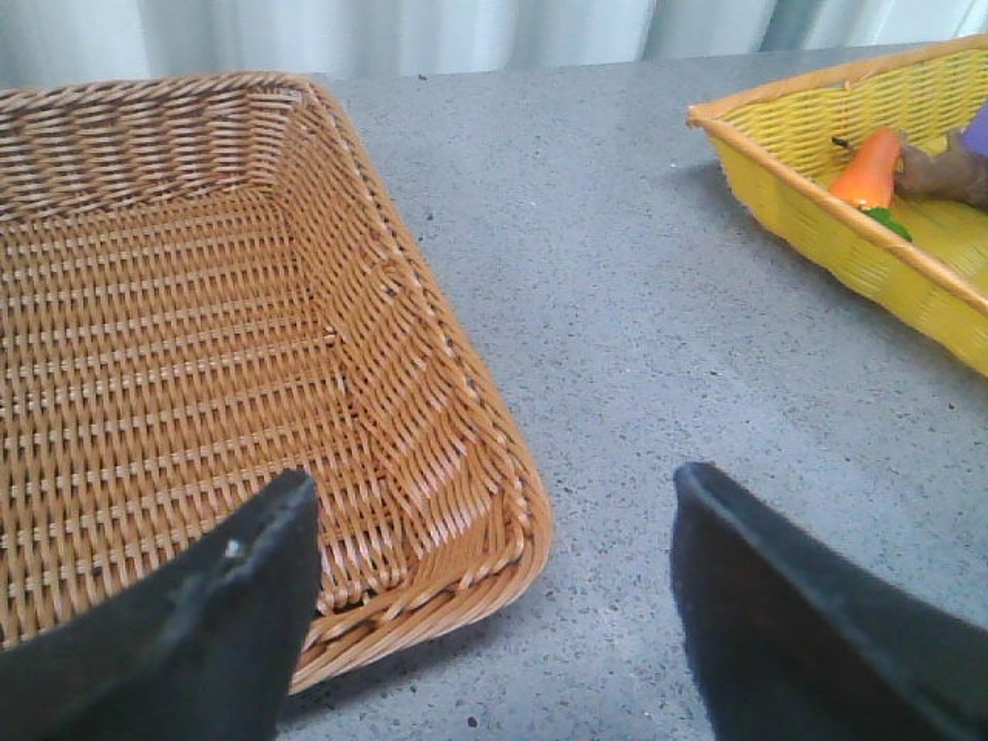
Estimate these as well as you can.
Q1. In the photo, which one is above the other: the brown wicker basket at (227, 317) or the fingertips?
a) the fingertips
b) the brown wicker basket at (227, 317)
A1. b

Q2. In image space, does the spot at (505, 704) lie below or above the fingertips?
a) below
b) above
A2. a

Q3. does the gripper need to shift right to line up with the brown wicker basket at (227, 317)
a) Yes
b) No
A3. b

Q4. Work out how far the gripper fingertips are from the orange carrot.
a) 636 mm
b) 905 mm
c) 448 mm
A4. c

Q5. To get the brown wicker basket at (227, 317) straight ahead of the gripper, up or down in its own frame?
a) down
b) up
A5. a

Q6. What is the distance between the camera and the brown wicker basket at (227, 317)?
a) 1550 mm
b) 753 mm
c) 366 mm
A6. c

